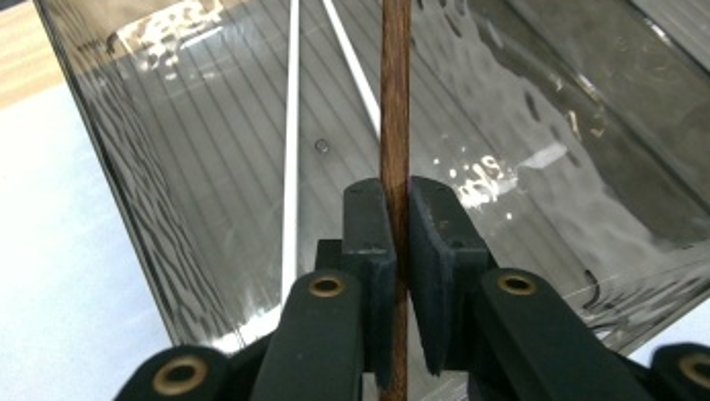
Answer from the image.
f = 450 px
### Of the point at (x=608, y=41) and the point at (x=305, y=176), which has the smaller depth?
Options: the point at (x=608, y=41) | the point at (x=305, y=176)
the point at (x=608, y=41)

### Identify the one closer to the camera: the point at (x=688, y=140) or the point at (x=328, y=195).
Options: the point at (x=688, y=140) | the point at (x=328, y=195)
the point at (x=688, y=140)

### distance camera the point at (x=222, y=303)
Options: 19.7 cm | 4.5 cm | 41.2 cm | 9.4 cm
19.7 cm

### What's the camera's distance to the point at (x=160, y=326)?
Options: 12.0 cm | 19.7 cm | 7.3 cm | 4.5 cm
19.7 cm

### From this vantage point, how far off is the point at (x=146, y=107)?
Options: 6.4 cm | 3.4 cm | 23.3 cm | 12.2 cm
23.3 cm

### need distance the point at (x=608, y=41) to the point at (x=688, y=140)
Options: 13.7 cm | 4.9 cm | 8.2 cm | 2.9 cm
4.9 cm

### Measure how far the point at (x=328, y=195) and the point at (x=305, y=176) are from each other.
1.5 cm

